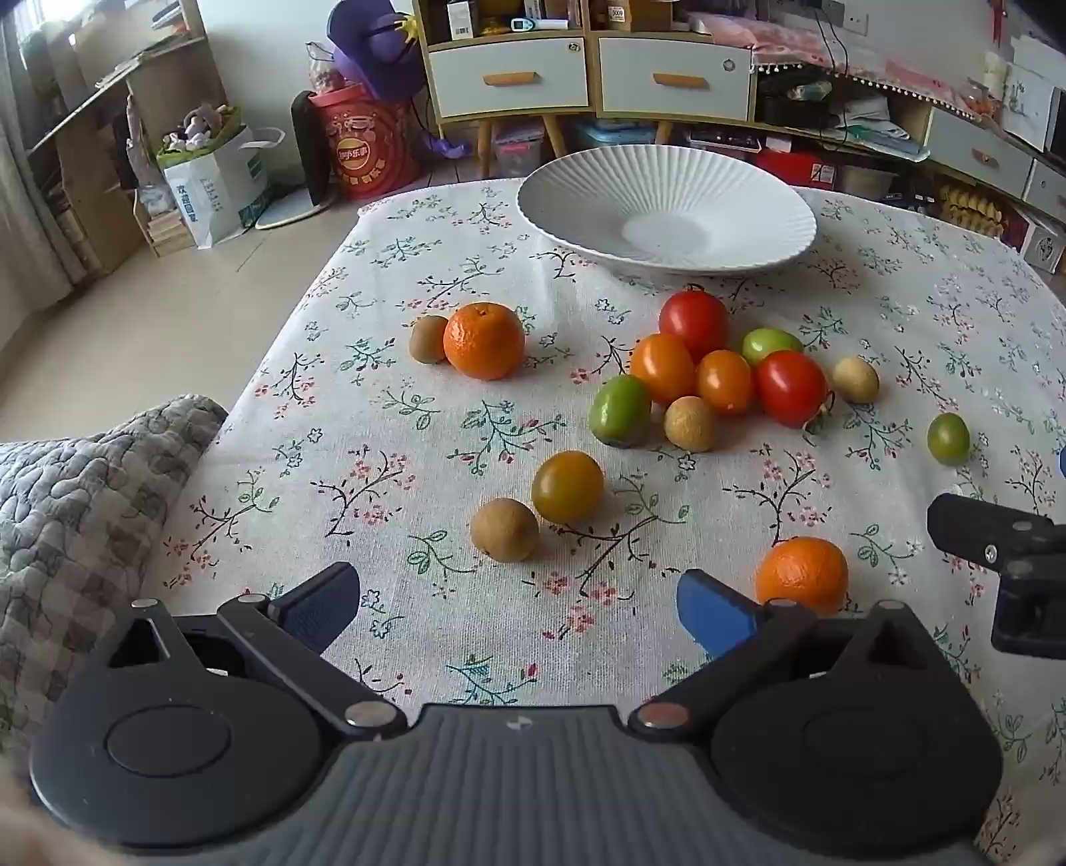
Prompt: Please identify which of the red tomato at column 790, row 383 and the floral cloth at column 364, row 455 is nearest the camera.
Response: the red tomato

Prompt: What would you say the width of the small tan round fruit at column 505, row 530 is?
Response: The small tan round fruit at column 505, row 530: about 2.6 cm.

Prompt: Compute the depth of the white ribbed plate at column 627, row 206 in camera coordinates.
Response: It's 34.1 cm away.

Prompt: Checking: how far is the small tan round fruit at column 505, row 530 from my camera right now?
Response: 18.5 cm, roughly.

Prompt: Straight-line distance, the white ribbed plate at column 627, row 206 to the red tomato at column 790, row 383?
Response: About 21.5 cm, straight-line.

